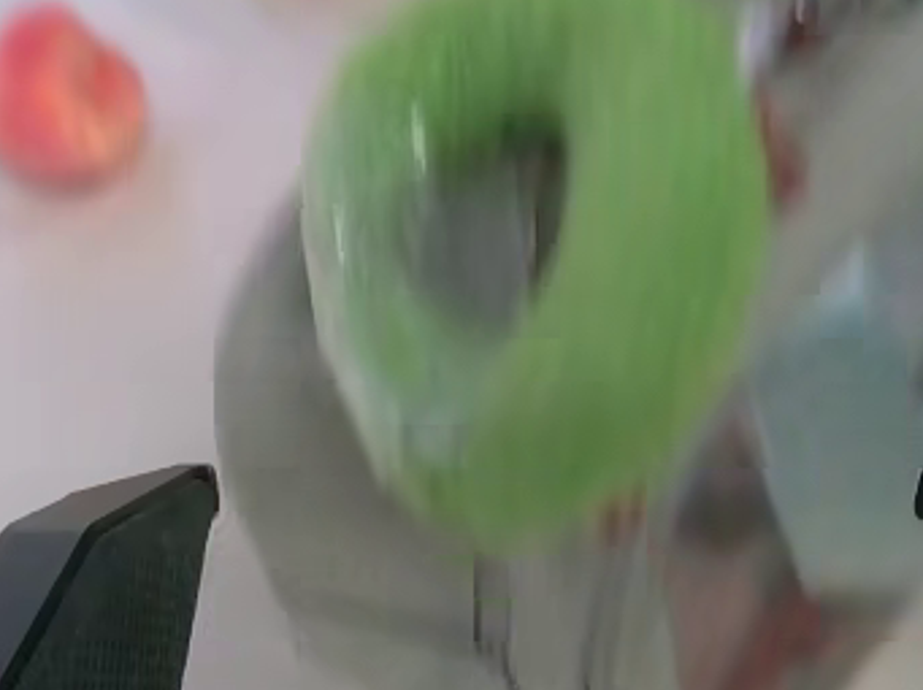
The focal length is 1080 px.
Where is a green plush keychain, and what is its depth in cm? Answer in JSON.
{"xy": [507, 437], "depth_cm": 10.0}
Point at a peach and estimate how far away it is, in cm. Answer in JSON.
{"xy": [55, 98], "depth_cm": 35.8}
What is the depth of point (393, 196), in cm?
11.5
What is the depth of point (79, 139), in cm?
36.6
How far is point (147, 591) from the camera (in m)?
0.09
